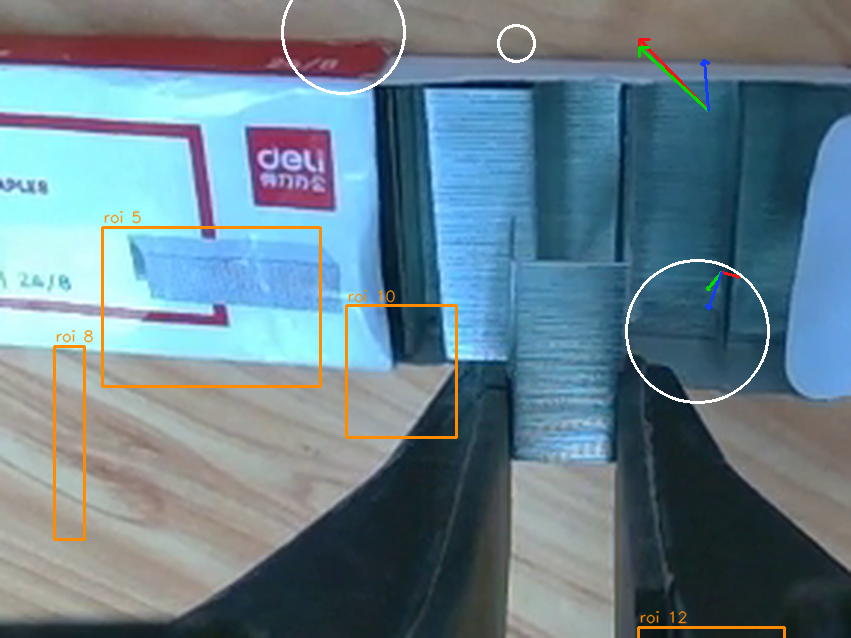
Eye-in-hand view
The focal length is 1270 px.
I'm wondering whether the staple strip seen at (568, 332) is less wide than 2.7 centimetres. yes
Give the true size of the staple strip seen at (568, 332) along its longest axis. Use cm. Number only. 2.3
